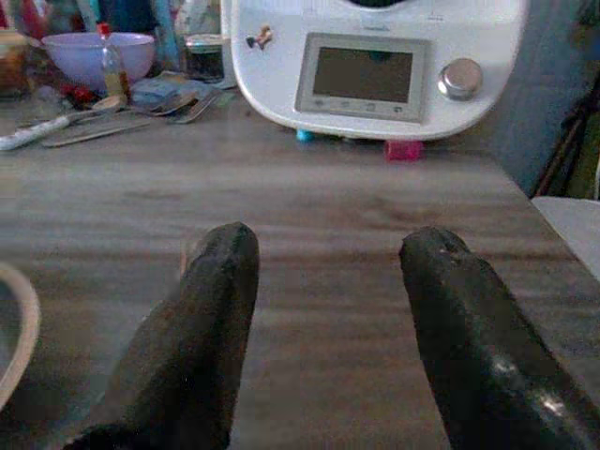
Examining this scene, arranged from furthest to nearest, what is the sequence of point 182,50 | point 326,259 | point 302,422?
point 182,50 > point 326,259 > point 302,422

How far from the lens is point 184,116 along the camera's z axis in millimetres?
436

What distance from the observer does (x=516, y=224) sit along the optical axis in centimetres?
26.7

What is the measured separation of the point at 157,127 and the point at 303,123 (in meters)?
0.16

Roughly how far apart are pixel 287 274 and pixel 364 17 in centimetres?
29.2

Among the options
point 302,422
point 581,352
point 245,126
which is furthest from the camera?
point 245,126

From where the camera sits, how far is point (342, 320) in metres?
0.18

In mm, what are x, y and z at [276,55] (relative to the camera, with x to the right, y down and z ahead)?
(-25, -163, 380)

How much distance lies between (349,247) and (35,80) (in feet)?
1.62

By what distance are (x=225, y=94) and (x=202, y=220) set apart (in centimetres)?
32.0

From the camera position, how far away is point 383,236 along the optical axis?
0.25 metres

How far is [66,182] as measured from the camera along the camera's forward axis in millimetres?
291

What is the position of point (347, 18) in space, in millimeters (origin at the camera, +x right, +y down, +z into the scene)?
(46, -199, 377)

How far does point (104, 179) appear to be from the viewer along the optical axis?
29.8 cm

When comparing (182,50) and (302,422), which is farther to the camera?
(182,50)

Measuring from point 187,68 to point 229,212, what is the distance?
36.6cm

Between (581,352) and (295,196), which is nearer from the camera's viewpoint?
(581,352)

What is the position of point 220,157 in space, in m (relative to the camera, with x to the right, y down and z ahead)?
(-0.073, -0.057, 0.348)

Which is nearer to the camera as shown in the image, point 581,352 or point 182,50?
point 581,352

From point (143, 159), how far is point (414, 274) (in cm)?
30.2

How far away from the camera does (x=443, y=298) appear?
7.2 cm

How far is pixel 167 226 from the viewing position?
0.24 meters

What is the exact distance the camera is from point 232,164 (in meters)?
0.34
